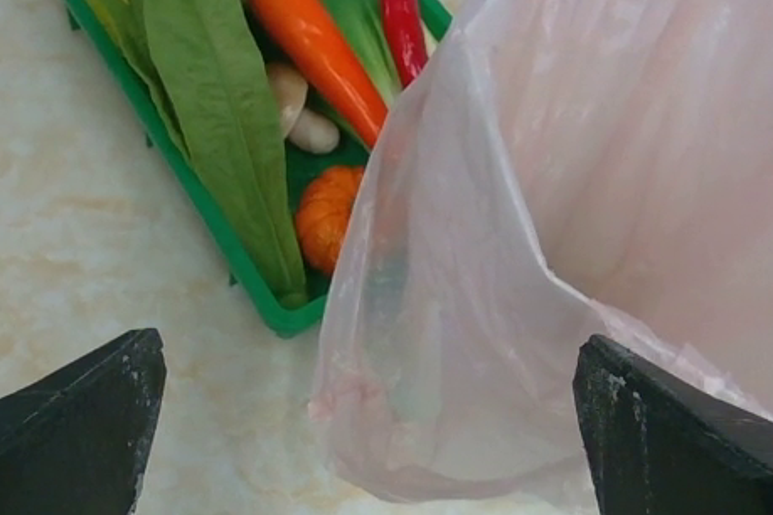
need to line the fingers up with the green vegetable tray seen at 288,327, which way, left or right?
Left, I think.
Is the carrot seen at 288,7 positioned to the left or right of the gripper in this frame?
Left!
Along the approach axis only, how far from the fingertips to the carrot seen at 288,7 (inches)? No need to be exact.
The carrot seen at 288,7: 14 inches.
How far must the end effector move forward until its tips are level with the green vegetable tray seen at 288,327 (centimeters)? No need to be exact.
About 16 centimeters.
